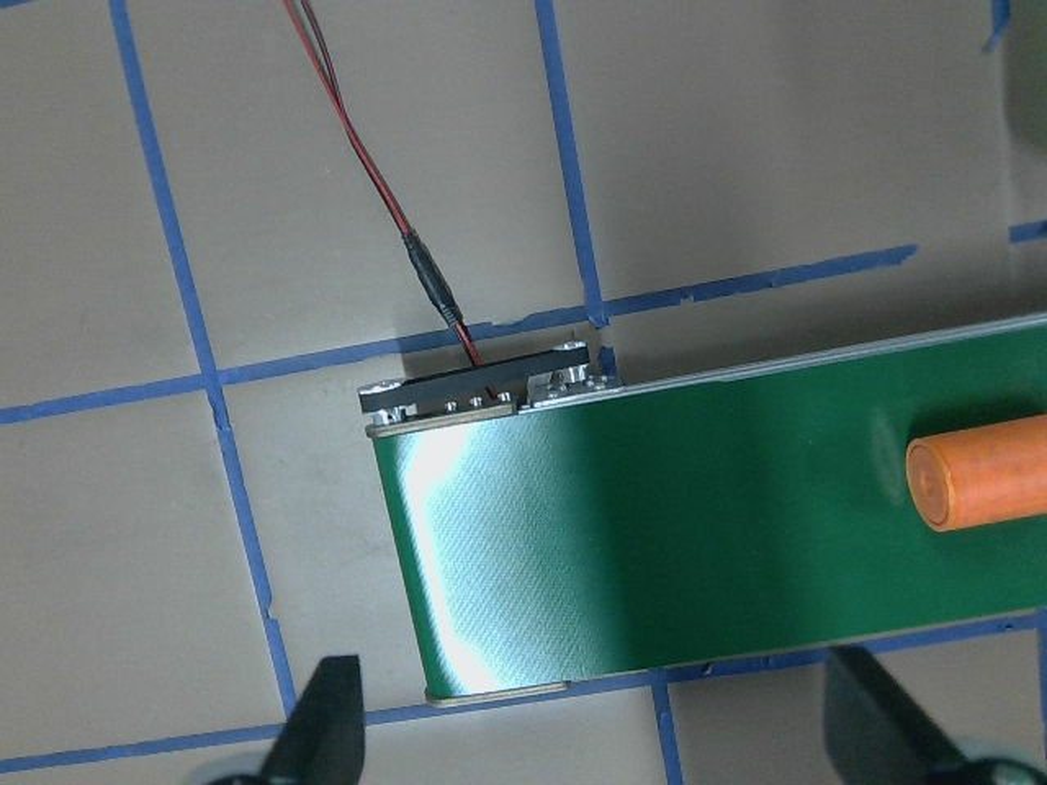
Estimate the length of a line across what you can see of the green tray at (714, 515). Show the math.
Real span ≈ 15.1 cm
Edges: (708, 376), (755, 652)
Span in the image = sqrt((755 - 708)^2 + (652 - 376)^2) = 280 px
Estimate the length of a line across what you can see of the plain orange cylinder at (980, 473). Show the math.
Real span ≈ 4.5 cm
Edges: (973, 429), (990, 523)
Span in the image = sqrt((990 - 973)^2 + (523 - 429)^2) = 96 px
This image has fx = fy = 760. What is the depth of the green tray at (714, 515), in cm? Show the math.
Depth = focal length * real span / span in the image = 760 * 15.1 / 280 = 41.0 cm
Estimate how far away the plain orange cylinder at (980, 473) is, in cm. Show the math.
Depth = focal length * real span / span in the image = 760 * 4.5 / 96 = 35.6 cm
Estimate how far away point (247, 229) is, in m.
0.452
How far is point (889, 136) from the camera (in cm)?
42.5
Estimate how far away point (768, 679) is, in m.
0.486
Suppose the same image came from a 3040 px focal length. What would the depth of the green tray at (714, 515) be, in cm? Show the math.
Depth = focal length * real span / span in the image = 3040 * 15.1 / 280 = 163.9 cm
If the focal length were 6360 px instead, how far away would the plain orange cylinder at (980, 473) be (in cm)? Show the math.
Depth = focal length * real span / span in the image = 6360 * 4.5 / 96 = 298.1 cm
